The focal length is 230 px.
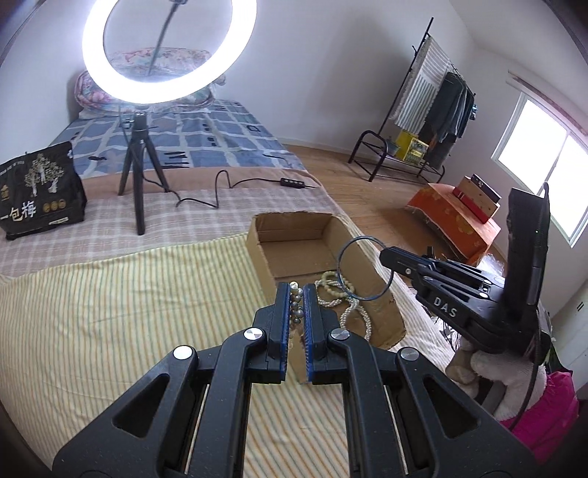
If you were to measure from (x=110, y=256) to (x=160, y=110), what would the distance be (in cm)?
88.3

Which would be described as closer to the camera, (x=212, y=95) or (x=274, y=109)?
(x=212, y=95)

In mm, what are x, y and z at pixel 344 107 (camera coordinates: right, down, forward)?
(442, -1124, 1785)

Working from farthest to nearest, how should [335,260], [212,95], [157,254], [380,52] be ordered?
[380,52] → [212,95] → [335,260] → [157,254]

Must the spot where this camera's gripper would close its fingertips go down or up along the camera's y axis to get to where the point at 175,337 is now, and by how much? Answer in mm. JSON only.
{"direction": "down", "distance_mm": 95}

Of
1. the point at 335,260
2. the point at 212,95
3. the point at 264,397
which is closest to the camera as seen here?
the point at 264,397

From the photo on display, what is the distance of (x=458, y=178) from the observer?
91.31 inches

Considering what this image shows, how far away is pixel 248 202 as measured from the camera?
0.484 metres

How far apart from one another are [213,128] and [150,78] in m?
0.637

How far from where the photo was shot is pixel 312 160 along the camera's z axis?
173.3cm

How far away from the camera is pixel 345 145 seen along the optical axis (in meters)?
2.122

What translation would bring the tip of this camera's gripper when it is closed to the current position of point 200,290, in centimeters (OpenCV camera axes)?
(-13.3, 4.7, 16.2)

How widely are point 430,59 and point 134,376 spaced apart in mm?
2387

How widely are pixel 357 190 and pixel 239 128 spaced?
978mm

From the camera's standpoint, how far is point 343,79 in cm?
157.1

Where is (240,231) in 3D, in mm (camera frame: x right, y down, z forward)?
(-102, -2, 413)

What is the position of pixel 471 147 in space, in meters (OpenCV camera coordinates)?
(2.246, -1.084, 2.084)

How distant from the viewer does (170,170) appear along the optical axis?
1.578ft

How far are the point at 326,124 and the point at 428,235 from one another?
4.182 ft

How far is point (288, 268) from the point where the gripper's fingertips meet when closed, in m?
0.242

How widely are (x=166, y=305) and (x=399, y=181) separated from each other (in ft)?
7.864

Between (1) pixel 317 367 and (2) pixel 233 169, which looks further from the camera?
(2) pixel 233 169

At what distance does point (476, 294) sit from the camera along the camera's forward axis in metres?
0.119

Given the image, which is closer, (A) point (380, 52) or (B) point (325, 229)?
(B) point (325, 229)

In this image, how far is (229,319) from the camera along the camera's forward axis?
275 mm

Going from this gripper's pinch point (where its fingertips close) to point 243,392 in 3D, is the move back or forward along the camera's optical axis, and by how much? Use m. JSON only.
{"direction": "back", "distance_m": 0.078}

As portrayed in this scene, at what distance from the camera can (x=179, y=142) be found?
64.2 cm
